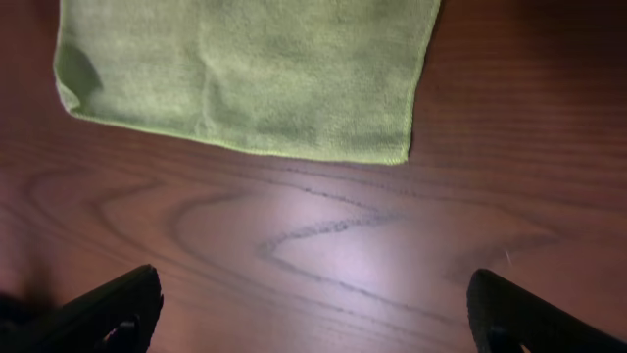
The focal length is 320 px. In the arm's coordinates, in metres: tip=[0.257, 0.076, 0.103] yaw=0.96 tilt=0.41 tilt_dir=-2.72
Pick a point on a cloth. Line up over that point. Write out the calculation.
Cloth: at (279, 77)
Where the gripper would land: (376, 191)
Gap right in the image: about -0.067 m
Gap up in the image: about 0.071 m
Image right, in the arm's axes = (cos(yaw), sin(yaw)) = (cos(0.96), sin(0.96)) = (0.574, 0.819)
Image up, in the arm's axes = (-sin(yaw), cos(yaw)) = (-0.819, 0.574)
Move = gap right * image right + gap up * image up = -0.067 * (0.574, 0.819) + 0.071 * (-0.819, 0.574) = (-0.097, -0.014) m
New position = tip + move = (0.257, 0.076) + (-0.097, -0.014) = (0.160, 0.062) m
Length of the move = sqrt((-0.097)^2 + (-0.014)^2) = 0.098 m
Lined up before moving (within 0.02 m)? 0.098 >= 0.02, so no
